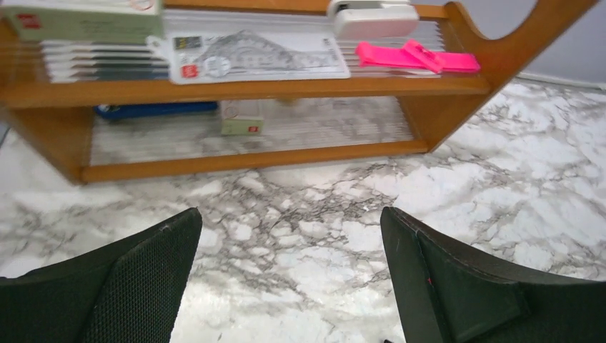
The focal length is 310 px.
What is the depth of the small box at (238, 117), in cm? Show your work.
True size ≈ 5.3 cm
Opposite edges: (221, 117), (263, 117)
Size in pixels = 263 - 221 = 42 px
Distance = focal length * true size / size in pixels = 310 * 5.3 / 42 = 39.1 cm
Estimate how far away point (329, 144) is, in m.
0.468
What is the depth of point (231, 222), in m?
0.386
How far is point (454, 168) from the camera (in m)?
0.501
